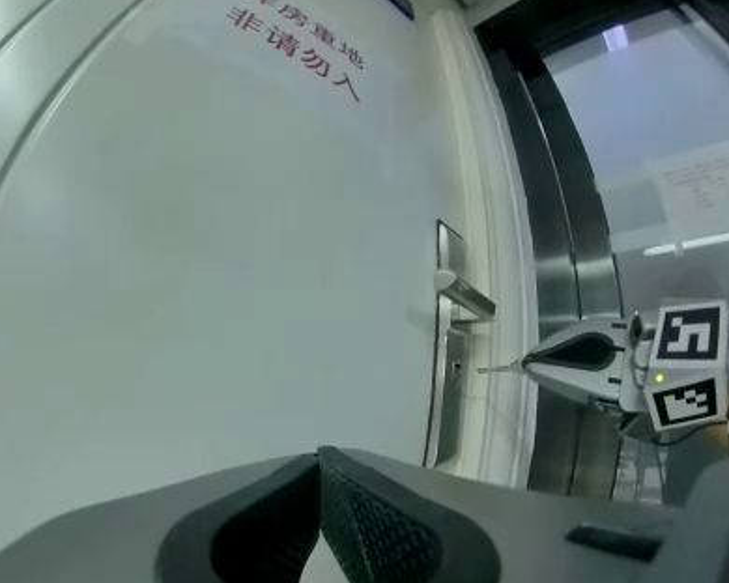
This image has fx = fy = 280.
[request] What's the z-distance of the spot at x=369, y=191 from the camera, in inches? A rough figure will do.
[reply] 12 in
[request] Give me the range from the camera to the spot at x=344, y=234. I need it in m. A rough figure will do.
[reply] 0.27 m
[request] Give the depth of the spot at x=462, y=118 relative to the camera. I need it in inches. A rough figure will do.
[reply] 21 in
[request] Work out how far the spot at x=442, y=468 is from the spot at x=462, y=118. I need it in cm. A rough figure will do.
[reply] 64 cm
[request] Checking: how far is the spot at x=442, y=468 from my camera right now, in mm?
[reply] 323 mm
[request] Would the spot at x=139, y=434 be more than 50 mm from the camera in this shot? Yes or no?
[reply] Yes
